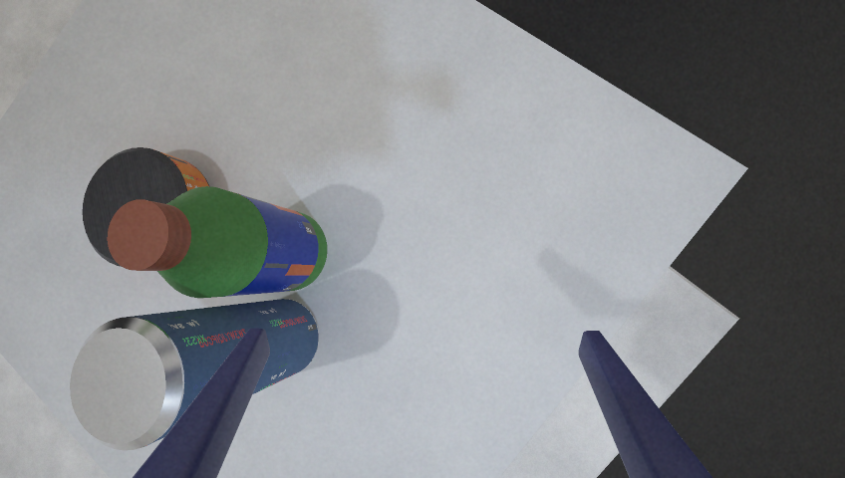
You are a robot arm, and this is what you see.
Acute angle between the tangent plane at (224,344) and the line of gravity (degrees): 0
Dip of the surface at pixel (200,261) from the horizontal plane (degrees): 59
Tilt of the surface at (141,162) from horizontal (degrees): 0
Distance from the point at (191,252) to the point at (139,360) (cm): 4.9
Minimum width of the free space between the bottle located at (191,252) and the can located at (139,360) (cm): 0.5
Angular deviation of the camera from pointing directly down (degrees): 12
